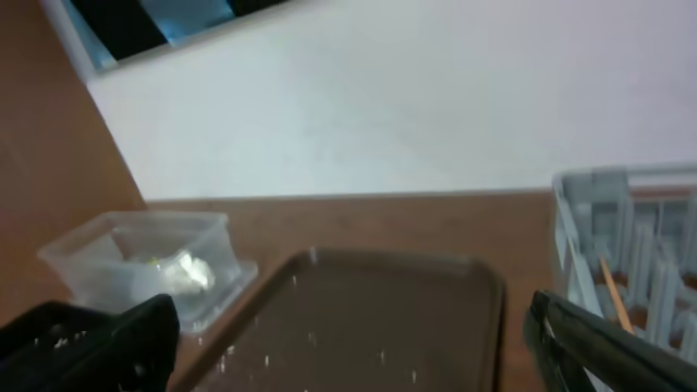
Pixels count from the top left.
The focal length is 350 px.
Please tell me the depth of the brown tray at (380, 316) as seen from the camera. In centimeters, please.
Roughly 40 centimeters.
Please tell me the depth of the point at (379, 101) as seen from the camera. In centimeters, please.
Roughly 62 centimeters.
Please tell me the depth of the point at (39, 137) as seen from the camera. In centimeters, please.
Roughly 85 centimeters.
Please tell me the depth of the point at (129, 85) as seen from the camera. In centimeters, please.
Roughly 87 centimeters.
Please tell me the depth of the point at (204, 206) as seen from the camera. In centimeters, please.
Roughly 88 centimeters.
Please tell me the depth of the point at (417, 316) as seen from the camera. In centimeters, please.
Roughly 39 centimeters.
